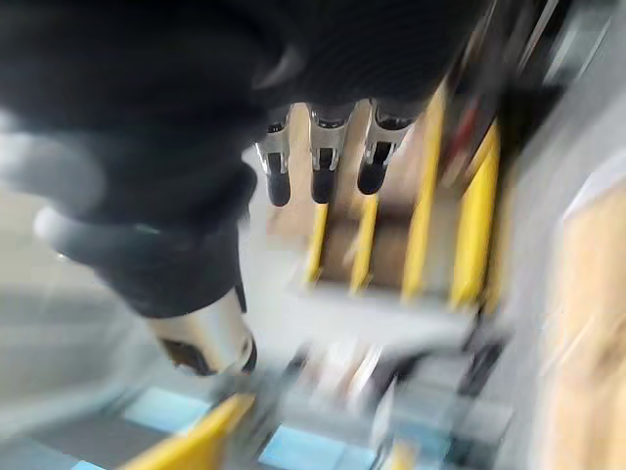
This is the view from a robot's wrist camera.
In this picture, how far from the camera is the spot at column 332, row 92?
About 58 mm.
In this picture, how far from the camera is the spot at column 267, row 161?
About 146 mm.
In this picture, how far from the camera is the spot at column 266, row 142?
About 132 mm.
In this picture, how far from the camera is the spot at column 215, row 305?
About 112 mm.
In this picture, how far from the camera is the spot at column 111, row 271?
About 84 mm.
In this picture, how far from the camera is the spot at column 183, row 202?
About 68 mm.
